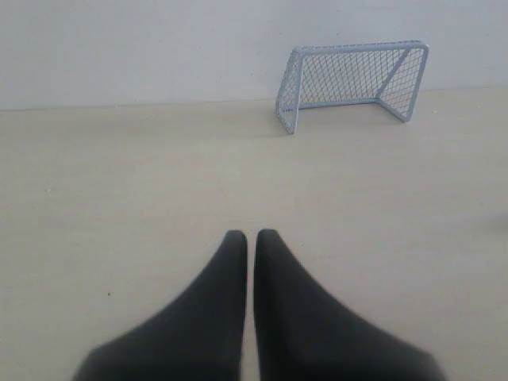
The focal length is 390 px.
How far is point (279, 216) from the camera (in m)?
0.43
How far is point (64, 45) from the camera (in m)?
0.61
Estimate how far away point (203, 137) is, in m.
0.59
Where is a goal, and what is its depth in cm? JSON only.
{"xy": [353, 79], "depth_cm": 68.1}
